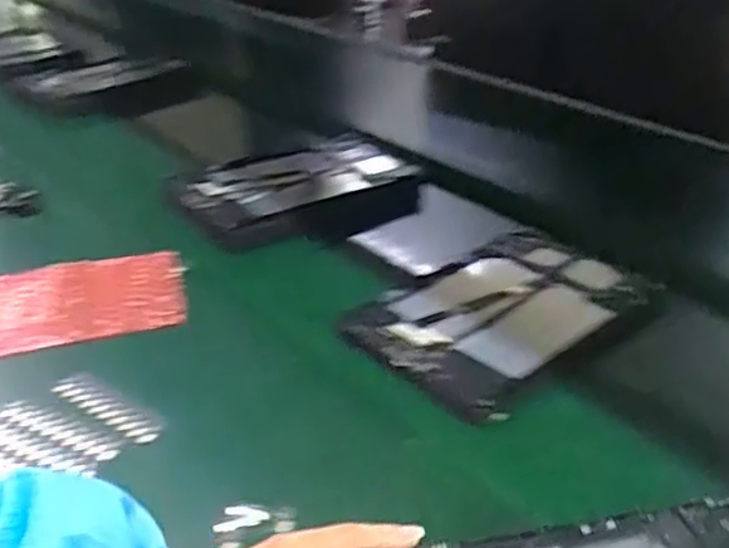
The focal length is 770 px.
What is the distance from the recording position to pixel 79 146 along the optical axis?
110.6cm

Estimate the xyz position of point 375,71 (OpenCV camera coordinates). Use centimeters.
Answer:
(1.9, -35.7, 135.3)

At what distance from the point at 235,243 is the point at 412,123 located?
0.613m

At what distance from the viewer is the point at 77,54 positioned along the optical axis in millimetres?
1343

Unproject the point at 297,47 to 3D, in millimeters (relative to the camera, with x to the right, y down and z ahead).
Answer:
(-131, -443, 1500)

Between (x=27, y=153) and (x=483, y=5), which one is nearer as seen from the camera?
(x=27, y=153)

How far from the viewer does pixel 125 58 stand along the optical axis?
135.6 cm

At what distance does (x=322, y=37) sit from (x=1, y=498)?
1374 mm

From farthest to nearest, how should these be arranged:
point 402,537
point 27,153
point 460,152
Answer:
point 460,152 > point 27,153 > point 402,537

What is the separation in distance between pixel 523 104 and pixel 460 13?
287 mm

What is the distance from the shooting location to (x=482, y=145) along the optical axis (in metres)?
1.204

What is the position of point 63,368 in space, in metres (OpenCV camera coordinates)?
(-0.228, 0.072, 0.581)

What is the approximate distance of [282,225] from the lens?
2.505 feet

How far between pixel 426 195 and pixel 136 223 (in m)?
0.317

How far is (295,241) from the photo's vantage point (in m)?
0.750

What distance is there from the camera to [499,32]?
4.600 ft

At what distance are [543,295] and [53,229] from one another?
51.5cm

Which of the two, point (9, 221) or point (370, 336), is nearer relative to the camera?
point (370, 336)

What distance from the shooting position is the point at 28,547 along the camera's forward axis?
0.311m

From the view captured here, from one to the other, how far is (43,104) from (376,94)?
53.5 cm

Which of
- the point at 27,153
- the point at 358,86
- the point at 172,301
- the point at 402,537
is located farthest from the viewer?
the point at 358,86

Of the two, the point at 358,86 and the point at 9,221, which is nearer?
the point at 9,221

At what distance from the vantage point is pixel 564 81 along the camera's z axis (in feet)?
4.868
